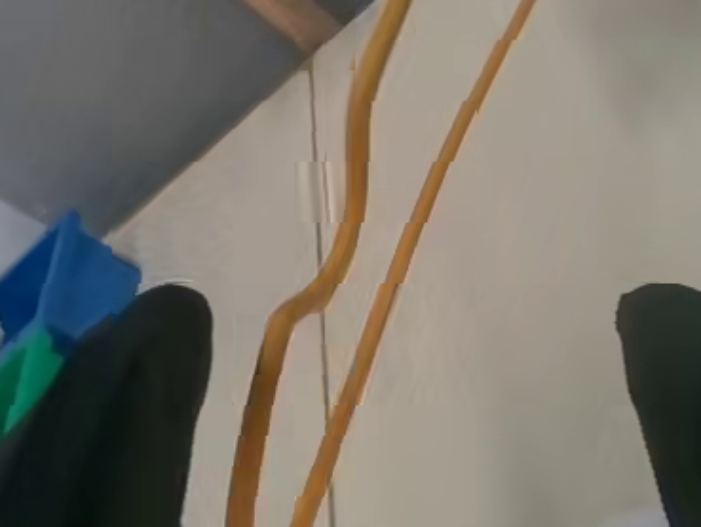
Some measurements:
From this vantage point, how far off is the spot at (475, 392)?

306 mm

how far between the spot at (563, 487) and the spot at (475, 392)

61 mm

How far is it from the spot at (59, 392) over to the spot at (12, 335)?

698 mm

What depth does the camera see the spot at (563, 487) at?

254 mm

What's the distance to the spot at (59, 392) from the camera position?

71 mm

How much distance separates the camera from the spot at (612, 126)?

318 mm

